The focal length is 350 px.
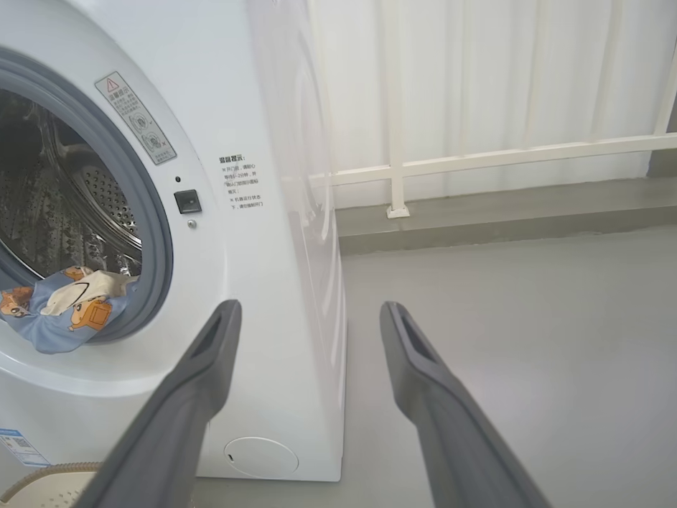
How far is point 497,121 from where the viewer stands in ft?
3.916

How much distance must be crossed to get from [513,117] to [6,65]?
125.5 centimetres

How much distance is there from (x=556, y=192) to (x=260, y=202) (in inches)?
50.51

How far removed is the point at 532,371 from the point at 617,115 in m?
0.942

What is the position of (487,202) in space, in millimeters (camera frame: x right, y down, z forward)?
(509, -175, 1284)

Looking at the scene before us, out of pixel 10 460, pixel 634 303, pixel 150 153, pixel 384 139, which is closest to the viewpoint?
pixel 150 153

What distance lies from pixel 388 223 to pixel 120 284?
936 millimetres

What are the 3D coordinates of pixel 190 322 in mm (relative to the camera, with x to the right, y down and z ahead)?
(-176, 81, 402)

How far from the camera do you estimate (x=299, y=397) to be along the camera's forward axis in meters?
0.420

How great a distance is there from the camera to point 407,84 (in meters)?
1.153

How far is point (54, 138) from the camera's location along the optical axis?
665 mm

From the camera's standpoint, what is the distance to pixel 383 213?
51.80 inches

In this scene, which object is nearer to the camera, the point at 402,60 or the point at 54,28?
the point at 54,28

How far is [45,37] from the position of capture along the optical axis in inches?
10.76

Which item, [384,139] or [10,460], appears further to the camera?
[384,139]

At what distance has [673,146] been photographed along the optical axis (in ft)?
3.863

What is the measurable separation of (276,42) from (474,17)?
98.8 cm

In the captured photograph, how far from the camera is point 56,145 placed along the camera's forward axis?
2.205 feet

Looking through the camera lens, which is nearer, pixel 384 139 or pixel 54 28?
pixel 54 28

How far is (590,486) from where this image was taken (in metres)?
0.483

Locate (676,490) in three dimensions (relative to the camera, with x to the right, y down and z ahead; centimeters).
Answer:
(45.2, 31.4, 46.4)

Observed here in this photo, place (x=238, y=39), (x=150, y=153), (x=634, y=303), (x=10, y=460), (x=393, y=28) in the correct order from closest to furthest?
(x=238, y=39)
(x=150, y=153)
(x=10, y=460)
(x=634, y=303)
(x=393, y=28)

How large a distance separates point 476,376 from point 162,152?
2.144ft
